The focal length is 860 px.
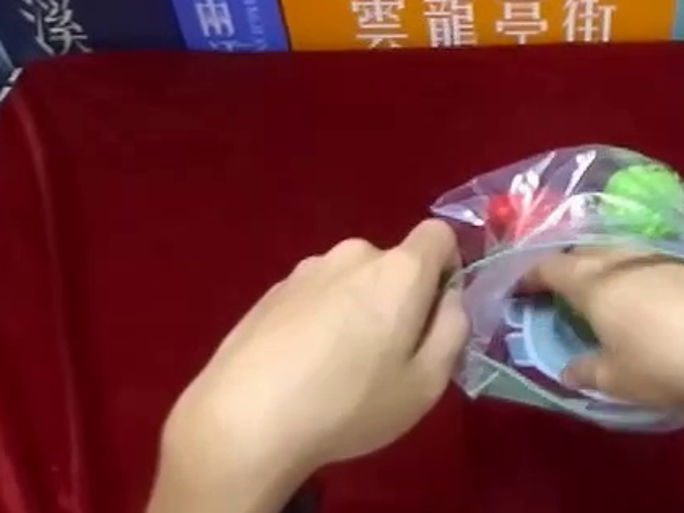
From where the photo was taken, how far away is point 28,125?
2.692 ft

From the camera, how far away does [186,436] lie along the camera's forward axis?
32.7 cm

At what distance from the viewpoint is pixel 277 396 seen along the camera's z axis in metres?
0.317

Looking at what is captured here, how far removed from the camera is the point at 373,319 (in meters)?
0.335

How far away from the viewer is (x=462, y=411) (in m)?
0.572

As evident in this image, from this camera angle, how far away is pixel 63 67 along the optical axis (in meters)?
0.882

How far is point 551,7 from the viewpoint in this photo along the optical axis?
795 millimetres

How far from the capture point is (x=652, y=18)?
781 millimetres

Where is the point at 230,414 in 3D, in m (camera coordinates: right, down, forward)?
(-0.036, 0.054, 0.319)

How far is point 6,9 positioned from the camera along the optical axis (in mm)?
888
